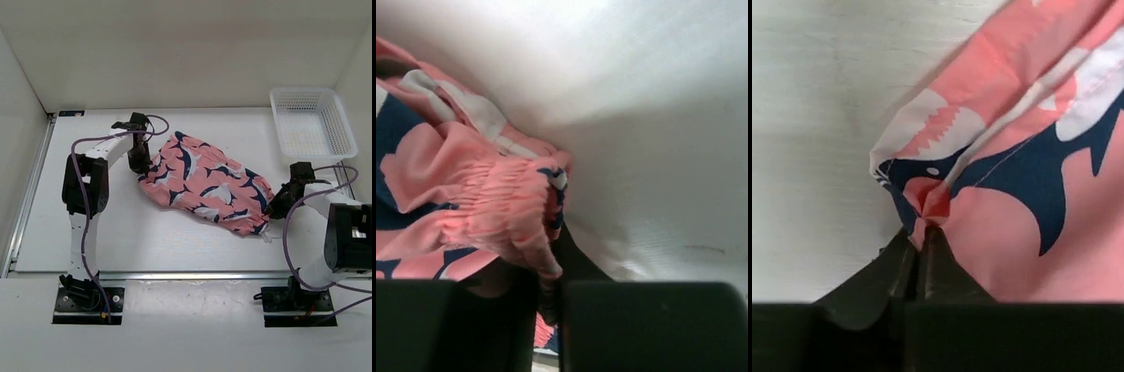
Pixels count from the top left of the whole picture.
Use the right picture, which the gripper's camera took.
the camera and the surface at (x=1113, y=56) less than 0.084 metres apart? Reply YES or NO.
NO
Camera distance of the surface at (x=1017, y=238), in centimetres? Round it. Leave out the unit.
15
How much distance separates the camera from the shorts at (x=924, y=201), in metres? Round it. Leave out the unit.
0.14
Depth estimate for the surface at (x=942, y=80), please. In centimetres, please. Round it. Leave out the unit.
12
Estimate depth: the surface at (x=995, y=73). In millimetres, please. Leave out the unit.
123
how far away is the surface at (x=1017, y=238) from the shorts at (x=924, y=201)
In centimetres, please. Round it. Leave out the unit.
4
